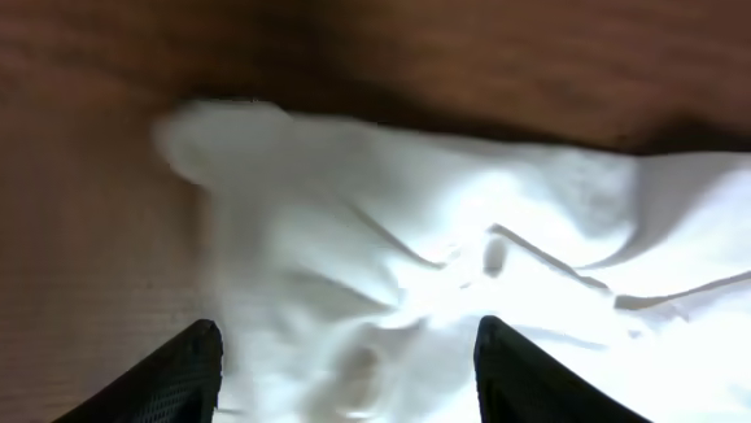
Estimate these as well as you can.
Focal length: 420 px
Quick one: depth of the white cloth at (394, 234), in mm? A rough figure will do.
184 millimeters
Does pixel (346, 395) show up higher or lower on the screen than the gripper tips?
Lower
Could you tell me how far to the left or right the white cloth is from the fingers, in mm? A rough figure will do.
Right: 25 millimeters
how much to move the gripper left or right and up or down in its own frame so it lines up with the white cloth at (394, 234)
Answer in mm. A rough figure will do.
Right: 25 millimeters / down: 26 millimeters
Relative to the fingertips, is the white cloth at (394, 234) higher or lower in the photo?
Higher
